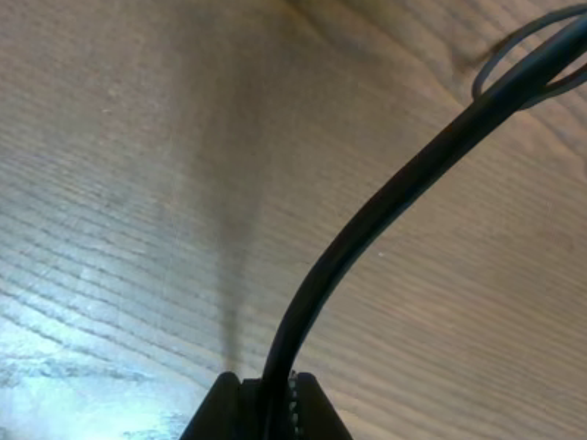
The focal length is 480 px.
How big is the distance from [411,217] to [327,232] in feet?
0.150

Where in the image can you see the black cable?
(383, 219)

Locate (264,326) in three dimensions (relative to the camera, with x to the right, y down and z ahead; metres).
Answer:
(-0.014, 0.053, 0.236)

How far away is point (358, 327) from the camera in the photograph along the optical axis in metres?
0.249

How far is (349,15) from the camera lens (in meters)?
0.232

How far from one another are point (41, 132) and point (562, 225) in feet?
0.899

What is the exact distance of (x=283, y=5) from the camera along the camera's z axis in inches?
8.78

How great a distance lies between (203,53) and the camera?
216 mm

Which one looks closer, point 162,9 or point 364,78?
point 162,9

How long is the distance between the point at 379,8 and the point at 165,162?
0.127m

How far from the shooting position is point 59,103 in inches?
7.95

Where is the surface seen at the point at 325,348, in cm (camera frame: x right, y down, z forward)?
(1.6, 6.6, 24.6)

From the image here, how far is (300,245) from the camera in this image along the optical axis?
0.237m

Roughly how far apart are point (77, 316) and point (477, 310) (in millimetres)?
208

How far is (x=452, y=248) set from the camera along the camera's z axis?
10.19 inches

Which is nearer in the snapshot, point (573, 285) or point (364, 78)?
point (364, 78)

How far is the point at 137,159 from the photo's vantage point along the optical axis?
21.3cm

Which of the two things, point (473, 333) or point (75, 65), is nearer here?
point (75, 65)
